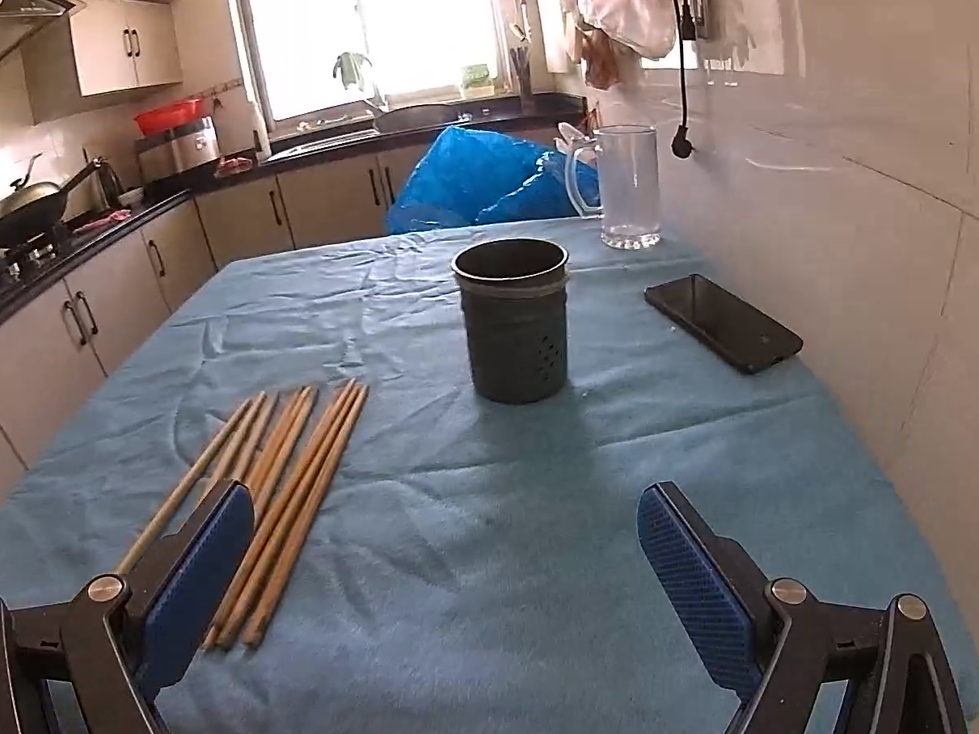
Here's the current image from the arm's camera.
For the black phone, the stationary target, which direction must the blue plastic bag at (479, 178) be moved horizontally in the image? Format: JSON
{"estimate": "right"}
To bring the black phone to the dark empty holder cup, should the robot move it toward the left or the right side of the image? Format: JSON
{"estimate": "left"}
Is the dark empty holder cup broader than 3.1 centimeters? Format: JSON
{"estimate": true}
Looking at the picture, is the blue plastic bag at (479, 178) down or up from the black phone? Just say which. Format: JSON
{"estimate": "up"}
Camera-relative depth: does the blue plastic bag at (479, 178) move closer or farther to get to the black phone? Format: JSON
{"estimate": "closer"}
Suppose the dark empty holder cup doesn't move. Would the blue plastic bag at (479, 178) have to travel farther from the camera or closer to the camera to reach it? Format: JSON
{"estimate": "closer"}
